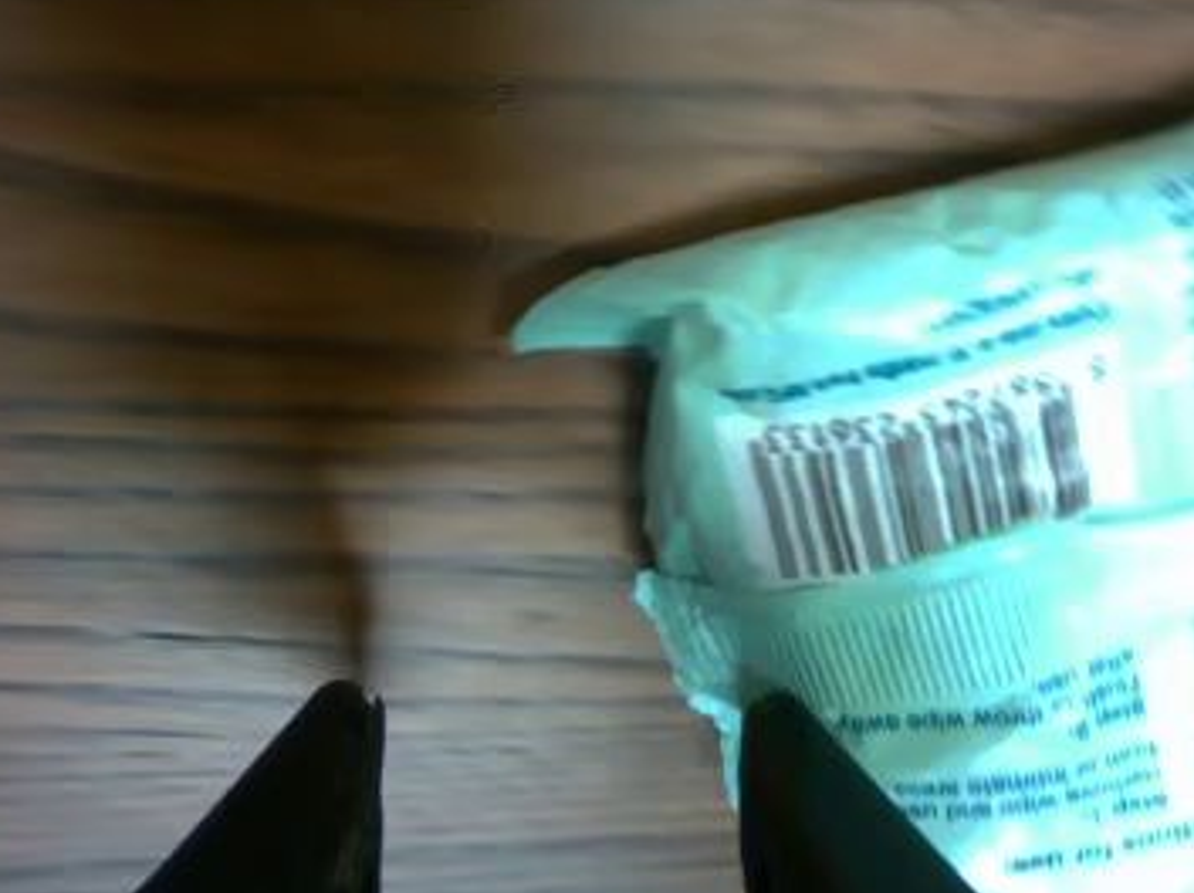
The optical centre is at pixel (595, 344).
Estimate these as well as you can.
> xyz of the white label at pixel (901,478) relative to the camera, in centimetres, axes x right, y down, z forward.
2.8, 1.3, 10.2
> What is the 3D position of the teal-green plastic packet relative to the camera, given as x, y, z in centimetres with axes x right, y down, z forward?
5.6, 1.3, 10.7
